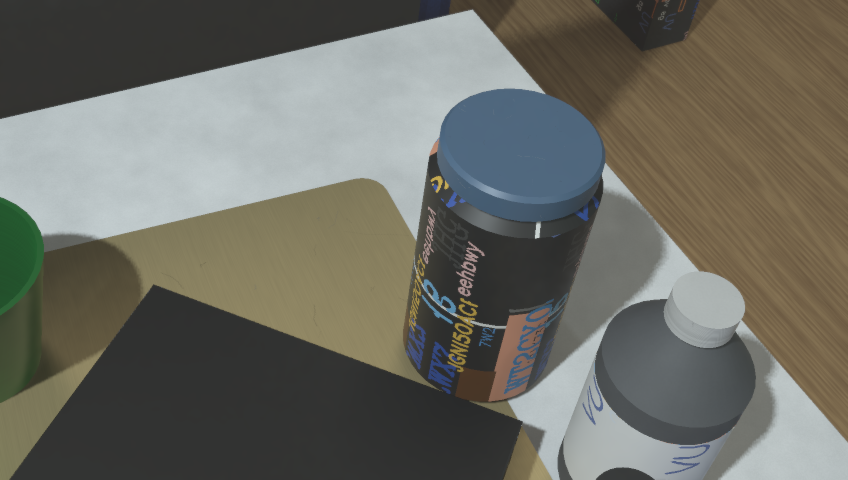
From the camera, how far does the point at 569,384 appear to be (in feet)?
1.84

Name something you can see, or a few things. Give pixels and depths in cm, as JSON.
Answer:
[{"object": "bottle", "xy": [663, 386], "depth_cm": 43.2}]

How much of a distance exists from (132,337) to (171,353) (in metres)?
0.02

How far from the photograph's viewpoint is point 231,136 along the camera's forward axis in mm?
662

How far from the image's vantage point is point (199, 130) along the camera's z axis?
66.2 cm

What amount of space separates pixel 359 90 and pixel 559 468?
30.5 cm

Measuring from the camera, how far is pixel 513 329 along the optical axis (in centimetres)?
49.5

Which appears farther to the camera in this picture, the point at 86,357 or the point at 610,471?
the point at 86,357

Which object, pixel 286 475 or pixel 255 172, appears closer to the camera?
pixel 286 475

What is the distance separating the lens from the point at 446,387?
0.54 m

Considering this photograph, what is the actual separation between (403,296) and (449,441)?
126 millimetres

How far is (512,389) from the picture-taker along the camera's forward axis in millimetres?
538

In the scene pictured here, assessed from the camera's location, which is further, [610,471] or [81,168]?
[81,168]

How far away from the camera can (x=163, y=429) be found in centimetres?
47.0

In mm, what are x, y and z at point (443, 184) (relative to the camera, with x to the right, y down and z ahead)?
(9, -24, 457)

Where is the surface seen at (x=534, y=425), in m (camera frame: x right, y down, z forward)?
(0.058, 0.097, 0.541)

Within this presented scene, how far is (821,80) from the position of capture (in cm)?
195.0

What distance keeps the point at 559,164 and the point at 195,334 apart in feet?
0.64
